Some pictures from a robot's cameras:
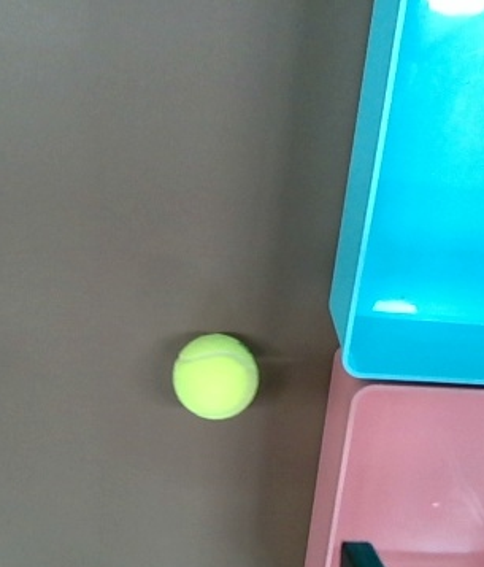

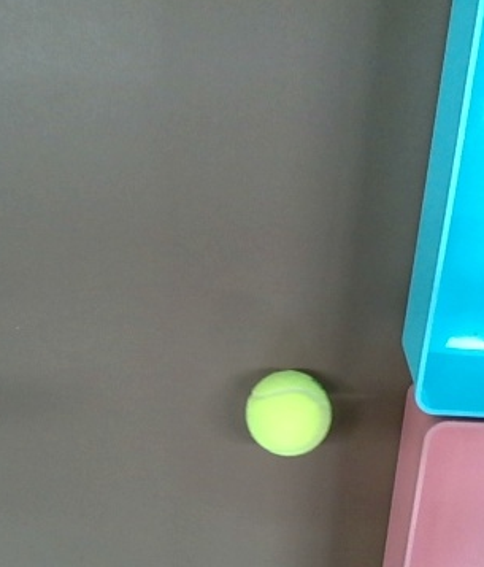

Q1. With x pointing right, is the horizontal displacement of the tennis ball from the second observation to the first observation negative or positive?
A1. negative

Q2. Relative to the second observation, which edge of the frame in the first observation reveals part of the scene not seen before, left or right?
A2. right

